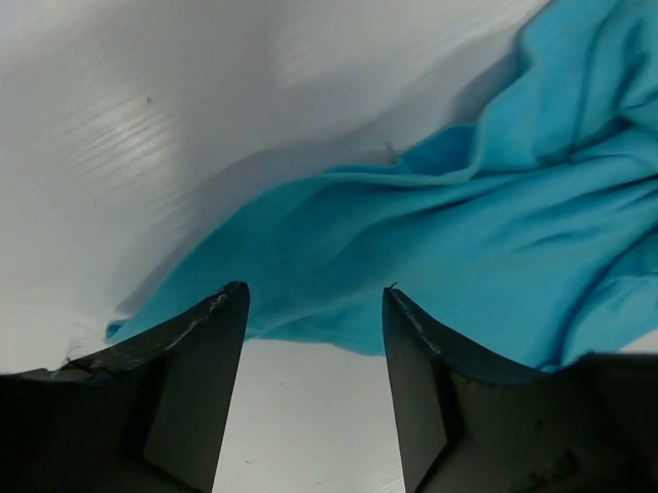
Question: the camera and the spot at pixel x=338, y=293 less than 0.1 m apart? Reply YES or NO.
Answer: NO

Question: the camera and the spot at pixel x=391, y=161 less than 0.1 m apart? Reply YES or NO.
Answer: NO

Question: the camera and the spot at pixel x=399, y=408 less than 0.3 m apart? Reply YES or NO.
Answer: YES

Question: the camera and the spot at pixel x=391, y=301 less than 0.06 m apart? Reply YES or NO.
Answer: NO

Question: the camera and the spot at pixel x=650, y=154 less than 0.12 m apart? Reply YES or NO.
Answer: NO

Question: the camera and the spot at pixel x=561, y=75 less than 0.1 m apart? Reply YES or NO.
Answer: NO

